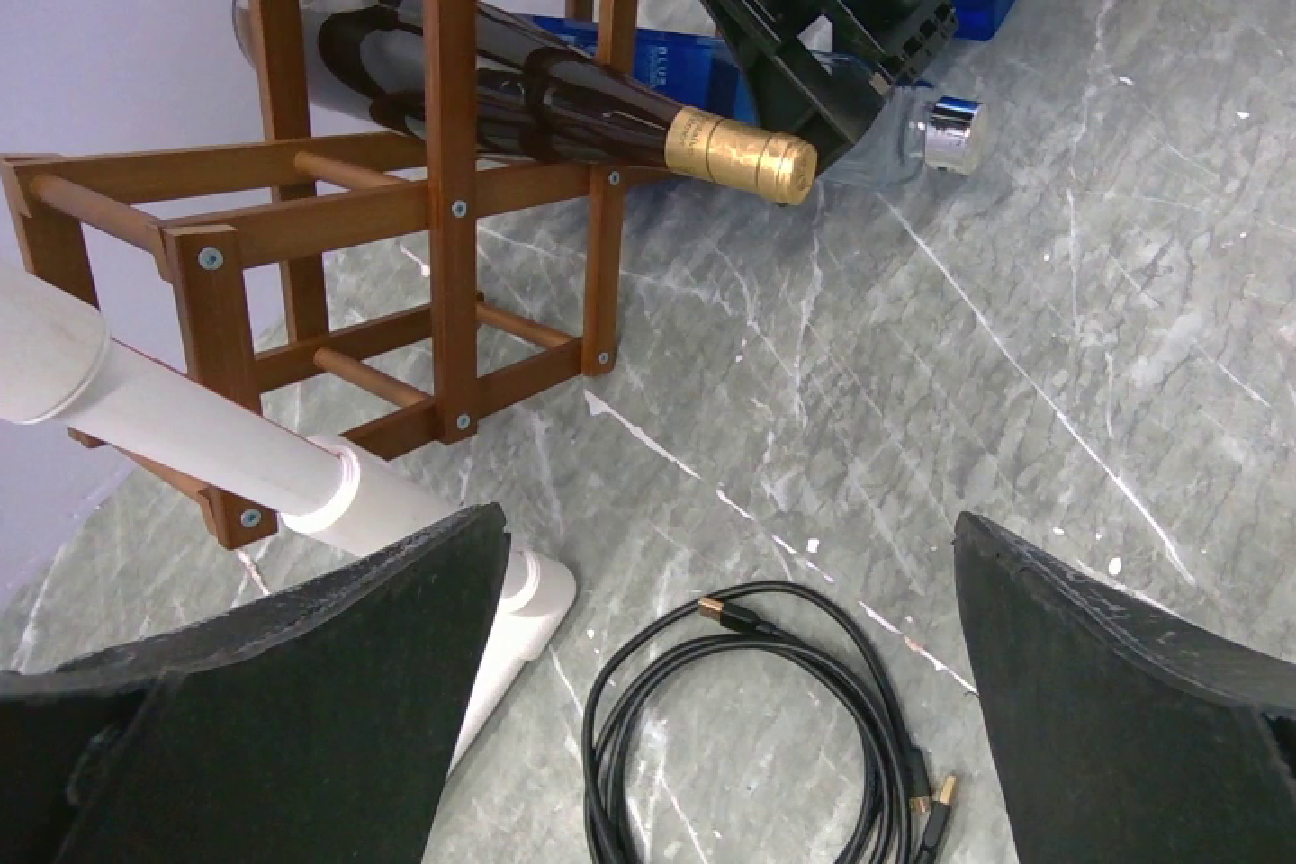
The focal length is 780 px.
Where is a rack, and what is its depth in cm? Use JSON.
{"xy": [69, 193], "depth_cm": 29.4}
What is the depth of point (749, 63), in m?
0.352
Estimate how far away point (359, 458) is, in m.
0.276
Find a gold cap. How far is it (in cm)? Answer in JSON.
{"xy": [731, 153], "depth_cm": 33.7}
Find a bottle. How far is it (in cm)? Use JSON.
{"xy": [562, 108], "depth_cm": 35.9}
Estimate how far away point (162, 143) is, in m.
0.474
